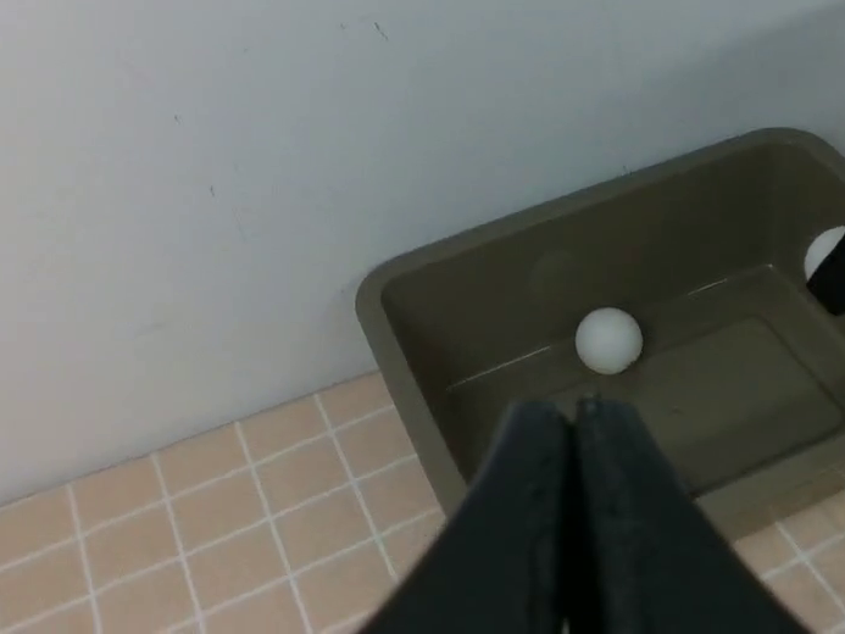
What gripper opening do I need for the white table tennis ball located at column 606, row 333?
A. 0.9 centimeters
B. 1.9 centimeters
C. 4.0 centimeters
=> C
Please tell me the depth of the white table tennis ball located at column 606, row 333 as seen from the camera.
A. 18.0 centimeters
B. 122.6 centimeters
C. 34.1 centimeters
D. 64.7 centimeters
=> D
